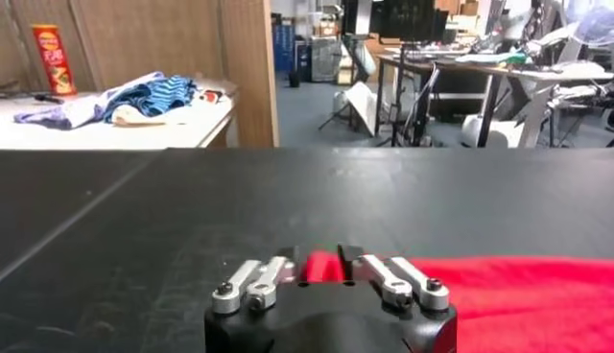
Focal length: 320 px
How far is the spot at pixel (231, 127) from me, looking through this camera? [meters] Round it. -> It's roughly 1.07 meters from the lens.
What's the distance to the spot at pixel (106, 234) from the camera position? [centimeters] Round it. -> 32 centimeters.
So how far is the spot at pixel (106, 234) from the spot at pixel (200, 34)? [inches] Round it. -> Around 43 inches.
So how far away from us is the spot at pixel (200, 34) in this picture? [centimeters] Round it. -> Looks like 120 centimeters.
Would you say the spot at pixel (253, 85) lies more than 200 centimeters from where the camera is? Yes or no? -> no
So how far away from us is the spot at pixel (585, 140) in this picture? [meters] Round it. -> 2.79 meters, roughly.
